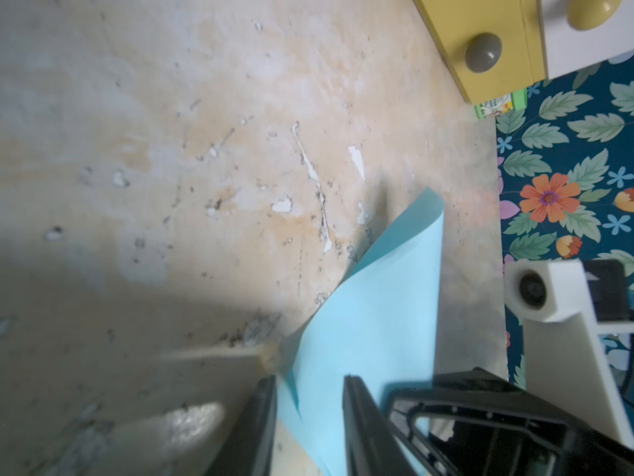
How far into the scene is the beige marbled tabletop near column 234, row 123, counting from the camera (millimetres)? 97 mm
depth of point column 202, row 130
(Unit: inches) 3.5 in
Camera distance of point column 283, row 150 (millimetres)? 113 mm
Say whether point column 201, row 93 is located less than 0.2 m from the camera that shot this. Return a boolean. true
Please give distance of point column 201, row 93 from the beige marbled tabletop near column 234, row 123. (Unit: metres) 0.013 m
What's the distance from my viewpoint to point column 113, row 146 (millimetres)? 70 mm
